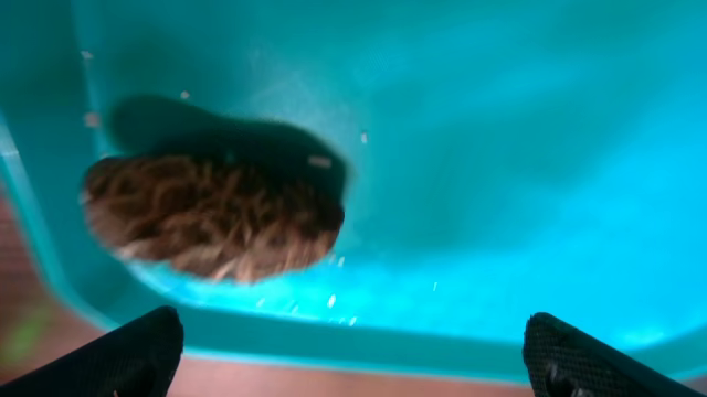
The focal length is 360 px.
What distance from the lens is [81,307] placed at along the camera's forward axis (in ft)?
0.398

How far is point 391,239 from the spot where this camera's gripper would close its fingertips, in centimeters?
4.0

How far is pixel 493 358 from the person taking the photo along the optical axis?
0.187 metres

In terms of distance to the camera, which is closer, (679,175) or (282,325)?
(679,175)

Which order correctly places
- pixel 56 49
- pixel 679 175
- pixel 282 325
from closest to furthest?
pixel 56 49 < pixel 679 175 < pixel 282 325

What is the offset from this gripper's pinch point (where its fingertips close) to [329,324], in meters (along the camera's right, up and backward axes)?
(-0.010, -0.024, -0.069)

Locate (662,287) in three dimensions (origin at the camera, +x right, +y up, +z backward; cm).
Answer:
(13.6, -3.9, -15.7)

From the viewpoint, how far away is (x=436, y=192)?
0.113 m

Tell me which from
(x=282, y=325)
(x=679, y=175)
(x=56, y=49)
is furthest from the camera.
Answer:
(x=282, y=325)

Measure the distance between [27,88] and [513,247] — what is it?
14.8cm

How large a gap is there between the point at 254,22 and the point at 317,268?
3.45 inches

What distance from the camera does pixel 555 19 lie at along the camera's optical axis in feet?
0.260

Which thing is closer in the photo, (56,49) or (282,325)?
(56,49)

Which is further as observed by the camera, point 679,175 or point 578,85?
point 679,175

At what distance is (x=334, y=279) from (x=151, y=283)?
0.071m

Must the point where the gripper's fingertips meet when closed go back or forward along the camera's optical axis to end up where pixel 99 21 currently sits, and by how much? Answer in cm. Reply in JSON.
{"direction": "back", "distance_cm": 1.9}

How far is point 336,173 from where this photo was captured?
106 millimetres

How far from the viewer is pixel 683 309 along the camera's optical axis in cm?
17.1

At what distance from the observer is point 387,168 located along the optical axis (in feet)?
0.347

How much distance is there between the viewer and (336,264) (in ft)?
0.444

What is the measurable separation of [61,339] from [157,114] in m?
0.150

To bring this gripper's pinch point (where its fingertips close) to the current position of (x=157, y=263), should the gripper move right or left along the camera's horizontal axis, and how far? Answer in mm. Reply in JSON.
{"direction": "left", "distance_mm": 47}

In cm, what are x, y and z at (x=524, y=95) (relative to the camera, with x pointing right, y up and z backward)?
(4.3, 2.7, -9.1)

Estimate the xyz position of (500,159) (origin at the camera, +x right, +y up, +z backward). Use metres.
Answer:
(0.043, 0.012, -0.105)

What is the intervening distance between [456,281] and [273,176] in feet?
0.296

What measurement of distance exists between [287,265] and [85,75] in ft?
0.216

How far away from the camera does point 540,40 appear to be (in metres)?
0.082
